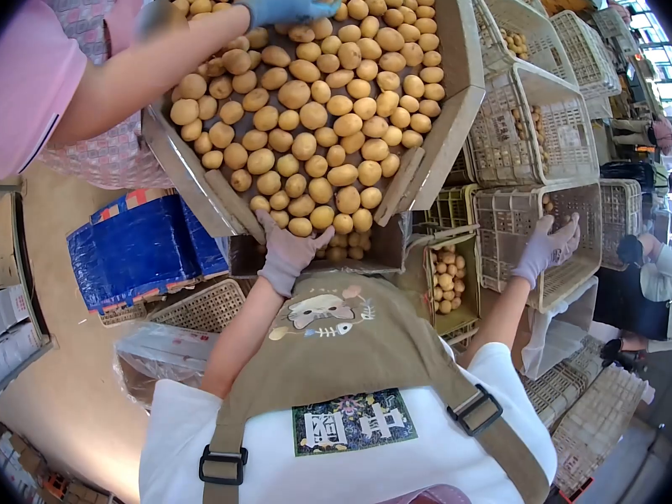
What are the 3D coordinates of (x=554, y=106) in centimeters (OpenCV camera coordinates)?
(100.1, -67.1, 72.6)

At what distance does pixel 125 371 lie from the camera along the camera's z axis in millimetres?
679

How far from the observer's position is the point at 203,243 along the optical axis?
80.2cm

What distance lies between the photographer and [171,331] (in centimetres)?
89.9

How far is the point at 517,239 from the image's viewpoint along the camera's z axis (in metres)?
0.624

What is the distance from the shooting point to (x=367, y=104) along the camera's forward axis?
395mm

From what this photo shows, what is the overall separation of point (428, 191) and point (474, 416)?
338 mm

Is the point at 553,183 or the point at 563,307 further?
the point at 563,307

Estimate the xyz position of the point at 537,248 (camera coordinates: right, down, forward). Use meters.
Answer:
(0.329, -0.006, 0.331)

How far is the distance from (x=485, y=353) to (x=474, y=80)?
45.4cm

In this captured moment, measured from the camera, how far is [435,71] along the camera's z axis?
1.291ft

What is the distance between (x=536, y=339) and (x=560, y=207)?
67.9 cm

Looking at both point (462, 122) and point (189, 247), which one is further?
point (189, 247)

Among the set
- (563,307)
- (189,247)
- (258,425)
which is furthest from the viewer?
(189,247)

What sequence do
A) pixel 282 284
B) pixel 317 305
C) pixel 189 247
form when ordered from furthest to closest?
pixel 189 247, pixel 282 284, pixel 317 305

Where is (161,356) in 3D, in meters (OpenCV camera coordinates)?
(-0.609, 0.363, 0.703)

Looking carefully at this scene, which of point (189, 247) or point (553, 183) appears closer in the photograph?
point (553, 183)

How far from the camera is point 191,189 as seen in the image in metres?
0.337

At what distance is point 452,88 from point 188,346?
3.742 ft

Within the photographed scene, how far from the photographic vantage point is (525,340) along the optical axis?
2.150 feet

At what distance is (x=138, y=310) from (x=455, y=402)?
51.15 inches

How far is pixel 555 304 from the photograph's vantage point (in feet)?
1.903

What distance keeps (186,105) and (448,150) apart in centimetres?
43.3
